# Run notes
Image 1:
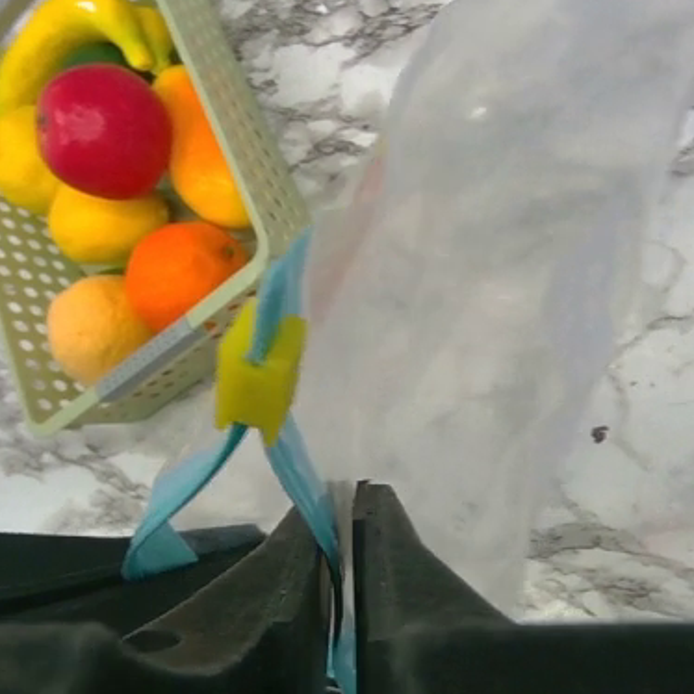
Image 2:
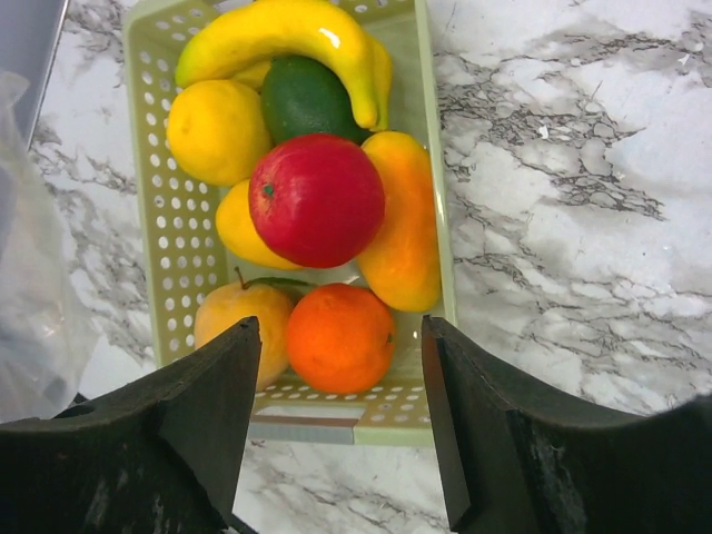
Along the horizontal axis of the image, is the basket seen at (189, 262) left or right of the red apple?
left
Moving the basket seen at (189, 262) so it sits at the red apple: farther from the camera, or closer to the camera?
closer
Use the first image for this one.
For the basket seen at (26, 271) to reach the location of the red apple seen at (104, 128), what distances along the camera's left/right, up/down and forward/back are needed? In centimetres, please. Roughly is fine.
right by 10 cm, up by 6 cm and back by 11 cm
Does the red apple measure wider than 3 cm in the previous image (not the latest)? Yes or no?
yes
